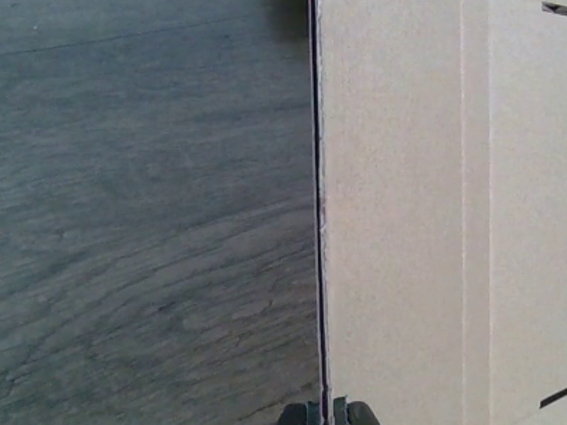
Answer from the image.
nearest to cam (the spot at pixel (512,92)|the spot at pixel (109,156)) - The spot at pixel (512,92)
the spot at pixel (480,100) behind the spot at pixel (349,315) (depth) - 5.7 centimetres
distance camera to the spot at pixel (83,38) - 34.5 centimetres
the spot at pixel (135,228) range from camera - 29.5 centimetres
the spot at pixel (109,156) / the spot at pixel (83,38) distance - 8.6 centimetres
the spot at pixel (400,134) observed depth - 17.7 centimetres
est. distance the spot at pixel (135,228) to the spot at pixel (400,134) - 16.8 centimetres
